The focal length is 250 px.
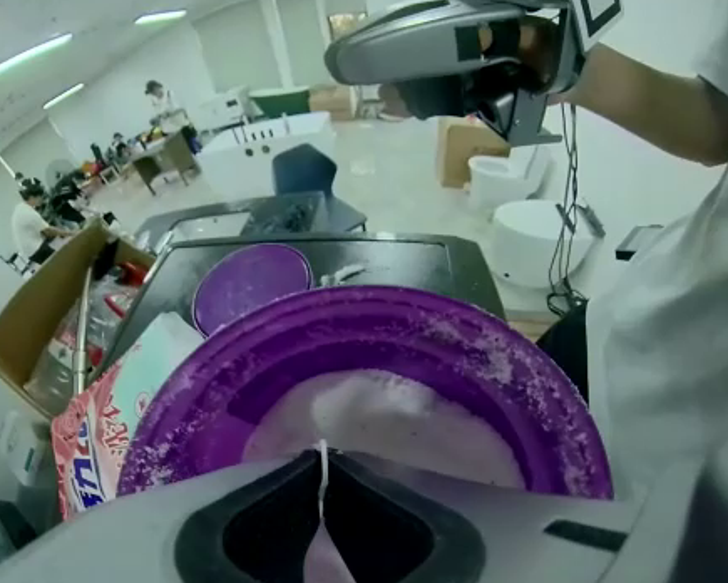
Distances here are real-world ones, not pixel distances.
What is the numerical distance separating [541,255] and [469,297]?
154.4 centimetres

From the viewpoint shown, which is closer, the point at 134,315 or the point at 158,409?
the point at 158,409

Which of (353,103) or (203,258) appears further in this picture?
(353,103)

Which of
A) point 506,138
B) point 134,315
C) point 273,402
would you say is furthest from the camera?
point 134,315

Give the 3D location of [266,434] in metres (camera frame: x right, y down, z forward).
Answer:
(-0.057, 0.088, 0.131)

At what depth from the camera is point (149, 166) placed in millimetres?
2971

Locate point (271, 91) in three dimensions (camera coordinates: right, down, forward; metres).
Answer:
(-1.564, -3.921, 4.085)

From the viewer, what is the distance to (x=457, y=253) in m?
0.350

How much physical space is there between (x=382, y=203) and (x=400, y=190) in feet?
1.039

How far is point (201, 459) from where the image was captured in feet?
0.298

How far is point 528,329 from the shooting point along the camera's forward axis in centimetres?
151.3

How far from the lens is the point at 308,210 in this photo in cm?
91.5

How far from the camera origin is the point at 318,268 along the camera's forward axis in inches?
13.31

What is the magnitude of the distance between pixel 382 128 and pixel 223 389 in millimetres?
4564

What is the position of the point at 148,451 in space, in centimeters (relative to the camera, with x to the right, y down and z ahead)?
(-8.2, 6.1, 6.4)

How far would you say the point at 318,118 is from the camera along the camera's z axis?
8.196 feet

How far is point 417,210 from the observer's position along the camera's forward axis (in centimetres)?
234.7

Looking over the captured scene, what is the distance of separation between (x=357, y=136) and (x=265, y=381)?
418.8 cm

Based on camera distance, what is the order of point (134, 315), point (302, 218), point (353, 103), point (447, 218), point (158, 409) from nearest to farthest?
point (158, 409)
point (134, 315)
point (302, 218)
point (447, 218)
point (353, 103)

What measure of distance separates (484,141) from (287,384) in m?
2.810

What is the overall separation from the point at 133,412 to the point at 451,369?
0.828ft

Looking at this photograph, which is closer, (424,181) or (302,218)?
(302,218)

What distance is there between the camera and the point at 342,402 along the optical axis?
14.1 cm
